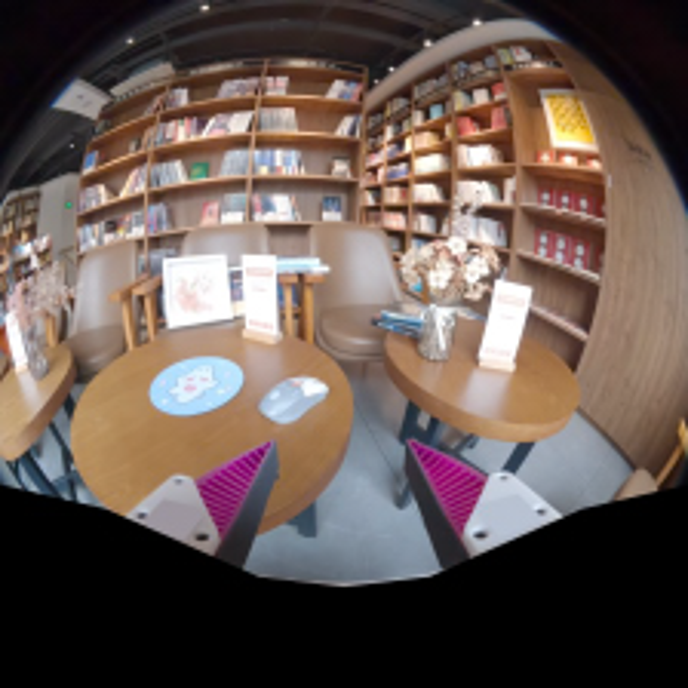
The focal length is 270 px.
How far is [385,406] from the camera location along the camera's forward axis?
1359mm

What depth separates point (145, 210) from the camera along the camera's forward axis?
57.41 inches

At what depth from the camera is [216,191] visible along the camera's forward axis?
182.1 centimetres

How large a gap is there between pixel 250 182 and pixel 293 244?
2.299ft

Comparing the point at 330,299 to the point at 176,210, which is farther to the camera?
the point at 176,210

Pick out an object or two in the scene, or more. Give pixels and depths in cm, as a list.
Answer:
- pale grey mouse (293, 397): 41.8 cm
- round wooden table (155, 462): 28.0 cm
- white card (508, 324): 56.7 cm
- flower vase (446, 284): 48.4 cm

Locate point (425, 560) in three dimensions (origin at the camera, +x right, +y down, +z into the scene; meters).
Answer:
(0.253, 0.678, 0.593)

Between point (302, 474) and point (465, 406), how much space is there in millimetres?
323

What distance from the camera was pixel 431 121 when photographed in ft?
6.519

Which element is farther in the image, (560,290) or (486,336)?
(560,290)

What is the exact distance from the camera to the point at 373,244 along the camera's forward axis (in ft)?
4.440

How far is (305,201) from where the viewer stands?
6.863ft

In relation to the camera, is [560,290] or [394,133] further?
[394,133]

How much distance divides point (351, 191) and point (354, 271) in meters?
1.224

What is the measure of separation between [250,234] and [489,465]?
1511 millimetres

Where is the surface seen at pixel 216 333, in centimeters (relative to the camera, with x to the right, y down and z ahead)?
(-35.3, -2.7, 68.7)

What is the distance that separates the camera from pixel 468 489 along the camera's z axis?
3.63 inches

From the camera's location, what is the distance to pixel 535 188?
145.8cm
